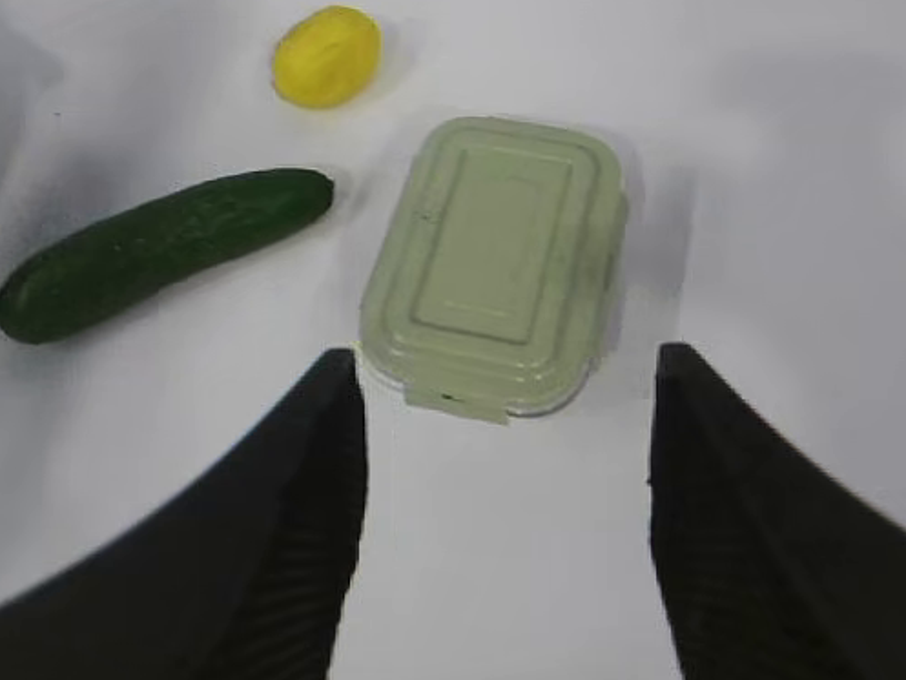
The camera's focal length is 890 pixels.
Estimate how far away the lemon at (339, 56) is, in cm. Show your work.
Physical span ≈ 5.9 cm
Opposite edges: (274, 56), (380, 56)
Span in pixels = 380 − 274 = 106 px
Depth = focal length × physical span ÷ span in pixels = 890 × 5.9 ÷ 106 = 49.5 cm
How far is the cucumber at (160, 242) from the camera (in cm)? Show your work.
Physical span ≈ 4.1 cm
Opposite edges: (143, 205), (178, 281)
Span in pixels = √((178 − 143)² + (281 − 205)²) = 84 px
Depth = focal length × physical span ÷ span in pixels = 890 × 4.1 ÷ 84 = 43.4 cm
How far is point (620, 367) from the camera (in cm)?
42.8
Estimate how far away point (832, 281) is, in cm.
44.0
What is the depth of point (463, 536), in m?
0.396
